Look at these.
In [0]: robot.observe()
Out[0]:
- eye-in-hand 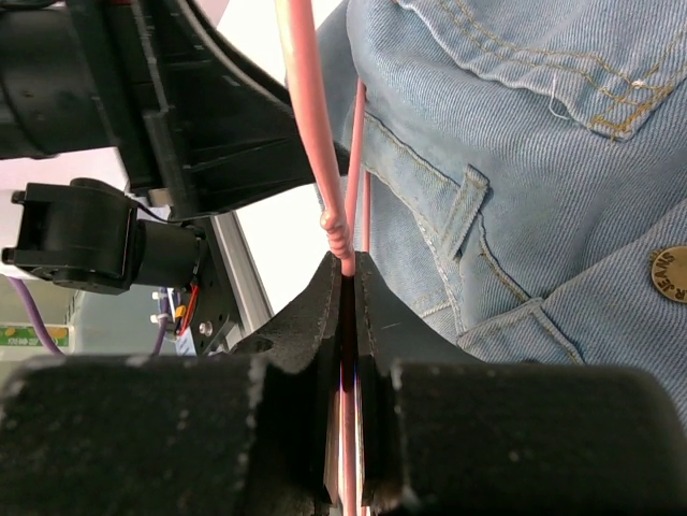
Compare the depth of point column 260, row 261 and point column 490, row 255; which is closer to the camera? point column 490, row 255
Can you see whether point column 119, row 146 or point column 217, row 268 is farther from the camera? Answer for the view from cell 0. point column 217, row 268
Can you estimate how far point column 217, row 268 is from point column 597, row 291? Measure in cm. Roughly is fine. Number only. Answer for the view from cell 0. 34
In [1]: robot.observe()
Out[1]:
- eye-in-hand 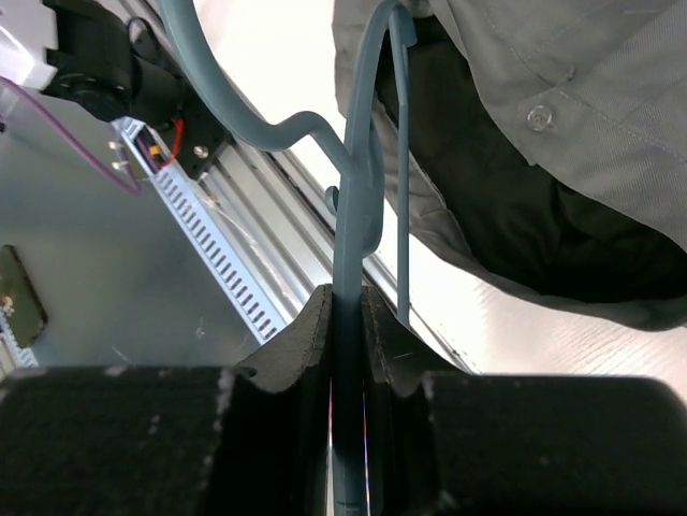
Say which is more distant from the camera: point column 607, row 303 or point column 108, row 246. point column 108, row 246
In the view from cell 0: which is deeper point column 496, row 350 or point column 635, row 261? point column 496, row 350
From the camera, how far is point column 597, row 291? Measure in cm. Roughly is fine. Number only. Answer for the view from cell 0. 13
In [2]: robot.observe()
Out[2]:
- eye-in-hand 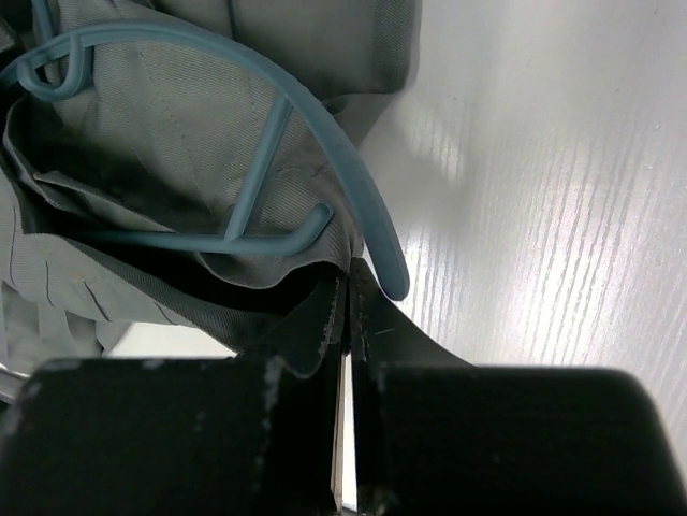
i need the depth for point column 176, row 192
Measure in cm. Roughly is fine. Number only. 25
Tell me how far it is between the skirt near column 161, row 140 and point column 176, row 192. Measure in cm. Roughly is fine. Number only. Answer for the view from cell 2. 3
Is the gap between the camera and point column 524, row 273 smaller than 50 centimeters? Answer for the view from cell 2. yep
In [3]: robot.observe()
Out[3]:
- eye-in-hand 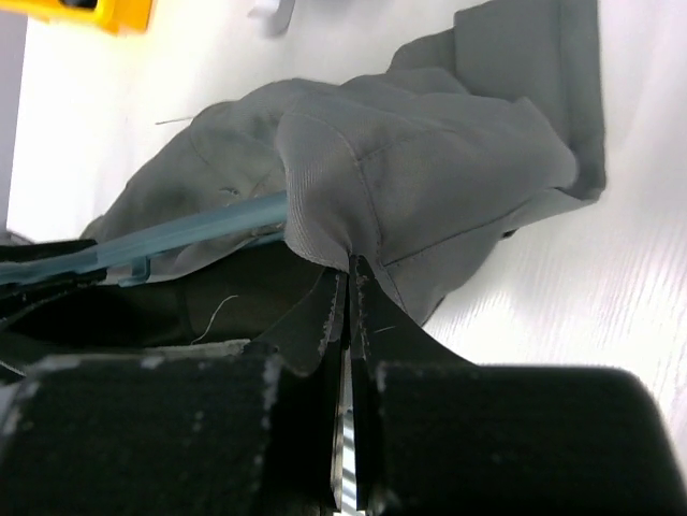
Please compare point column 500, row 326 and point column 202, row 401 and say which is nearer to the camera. point column 202, row 401
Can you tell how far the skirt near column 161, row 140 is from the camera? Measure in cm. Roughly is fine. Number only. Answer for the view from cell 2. 24
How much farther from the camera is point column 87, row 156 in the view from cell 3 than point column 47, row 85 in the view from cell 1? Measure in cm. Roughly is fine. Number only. 25
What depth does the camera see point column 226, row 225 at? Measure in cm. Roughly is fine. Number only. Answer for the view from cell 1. 47
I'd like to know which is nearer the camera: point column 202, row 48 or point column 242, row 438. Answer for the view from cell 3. point column 242, row 438
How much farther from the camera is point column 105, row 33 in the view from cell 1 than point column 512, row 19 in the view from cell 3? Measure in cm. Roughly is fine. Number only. 5
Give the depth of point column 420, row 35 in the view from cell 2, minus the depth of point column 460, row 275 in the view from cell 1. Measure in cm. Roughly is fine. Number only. -15
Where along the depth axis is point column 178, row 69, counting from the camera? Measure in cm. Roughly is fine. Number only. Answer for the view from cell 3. 52
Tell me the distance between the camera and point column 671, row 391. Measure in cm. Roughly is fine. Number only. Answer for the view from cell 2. 21
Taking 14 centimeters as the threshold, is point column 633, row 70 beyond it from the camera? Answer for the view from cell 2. yep
